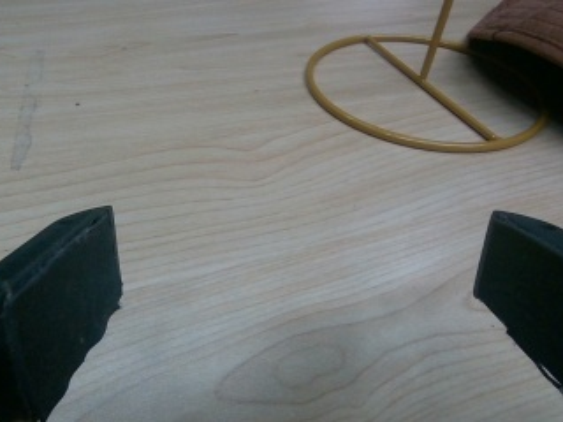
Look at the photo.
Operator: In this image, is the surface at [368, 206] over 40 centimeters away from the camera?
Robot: no
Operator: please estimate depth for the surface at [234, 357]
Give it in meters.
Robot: It's 0.13 meters away.
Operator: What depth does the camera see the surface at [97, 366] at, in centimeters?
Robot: It's roughly 12 centimeters from the lens.
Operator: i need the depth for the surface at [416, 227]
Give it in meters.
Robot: 0.18 meters, roughly.
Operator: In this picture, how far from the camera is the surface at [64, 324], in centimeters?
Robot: 7 centimeters or so.
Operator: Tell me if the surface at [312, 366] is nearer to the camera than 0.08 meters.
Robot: no
